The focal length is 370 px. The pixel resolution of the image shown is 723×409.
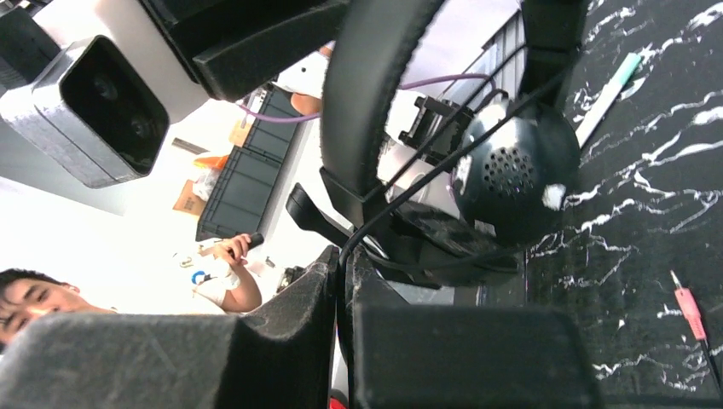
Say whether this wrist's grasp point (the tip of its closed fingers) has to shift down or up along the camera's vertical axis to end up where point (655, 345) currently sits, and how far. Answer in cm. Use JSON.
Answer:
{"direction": "down", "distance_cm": 8.2}

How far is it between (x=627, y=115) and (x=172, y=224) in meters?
2.487

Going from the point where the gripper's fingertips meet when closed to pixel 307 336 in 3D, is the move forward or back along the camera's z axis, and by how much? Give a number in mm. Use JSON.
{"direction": "back", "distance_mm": 80}

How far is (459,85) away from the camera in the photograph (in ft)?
2.493

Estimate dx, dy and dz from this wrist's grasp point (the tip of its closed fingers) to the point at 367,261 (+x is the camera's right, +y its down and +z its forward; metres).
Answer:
(0.009, -0.001, -0.031)

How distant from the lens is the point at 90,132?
121 mm

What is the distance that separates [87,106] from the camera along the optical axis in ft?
0.396

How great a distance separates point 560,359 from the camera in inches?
1.21

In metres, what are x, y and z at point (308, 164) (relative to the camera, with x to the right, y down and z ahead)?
(-0.374, -0.307, 2.571)

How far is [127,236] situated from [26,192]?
0.608 meters

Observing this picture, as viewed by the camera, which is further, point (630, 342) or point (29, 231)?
point (29, 231)

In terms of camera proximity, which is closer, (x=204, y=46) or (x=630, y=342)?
(x=204, y=46)

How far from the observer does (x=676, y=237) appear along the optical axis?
0.916 feet

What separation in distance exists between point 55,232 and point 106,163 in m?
2.643

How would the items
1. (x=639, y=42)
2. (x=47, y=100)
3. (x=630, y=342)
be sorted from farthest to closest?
(x=639, y=42)
(x=630, y=342)
(x=47, y=100)

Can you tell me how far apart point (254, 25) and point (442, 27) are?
2.082 feet

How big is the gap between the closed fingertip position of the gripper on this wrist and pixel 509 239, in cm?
12.3

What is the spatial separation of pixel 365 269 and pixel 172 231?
253.8cm

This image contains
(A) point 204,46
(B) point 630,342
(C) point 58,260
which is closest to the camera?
(A) point 204,46

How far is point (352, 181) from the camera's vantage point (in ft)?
0.448

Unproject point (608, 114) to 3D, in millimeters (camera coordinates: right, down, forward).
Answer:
(257, -98, 383)

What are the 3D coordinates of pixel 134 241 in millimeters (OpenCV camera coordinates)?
(-1405, 205, 2262)

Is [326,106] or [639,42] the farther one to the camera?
[639,42]

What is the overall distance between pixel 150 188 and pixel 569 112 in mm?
2542

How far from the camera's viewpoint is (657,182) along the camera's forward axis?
30.8 centimetres

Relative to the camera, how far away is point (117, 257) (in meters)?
2.202

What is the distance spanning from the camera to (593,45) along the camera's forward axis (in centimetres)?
44.2
